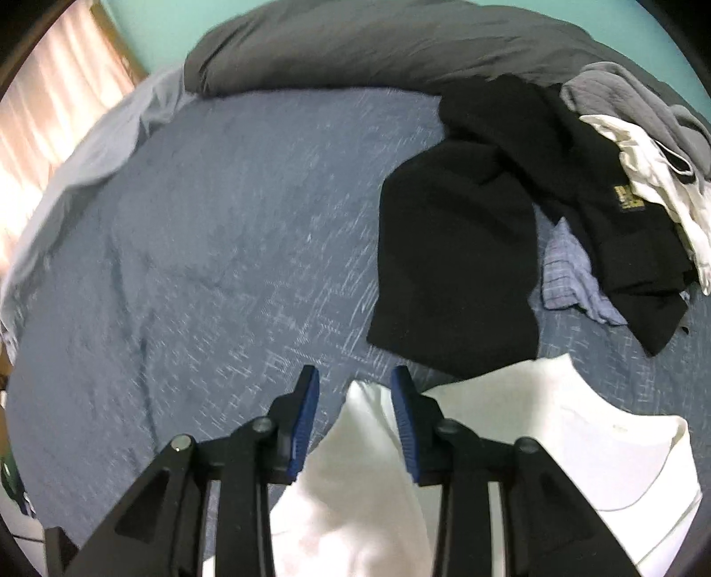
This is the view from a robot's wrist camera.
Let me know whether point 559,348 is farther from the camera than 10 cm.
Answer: Yes.
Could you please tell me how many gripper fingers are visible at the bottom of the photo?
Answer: Two gripper fingers
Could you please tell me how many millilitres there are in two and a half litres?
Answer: There are 2,500 millilitres in two and a half litres.
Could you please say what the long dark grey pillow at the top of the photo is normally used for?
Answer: Resting the head on
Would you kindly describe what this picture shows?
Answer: A two-fingered gripper is positioned over a white garment on a bed with a blue-grey cover, with black, white, grey and blue clothes or cloths lying nearby.
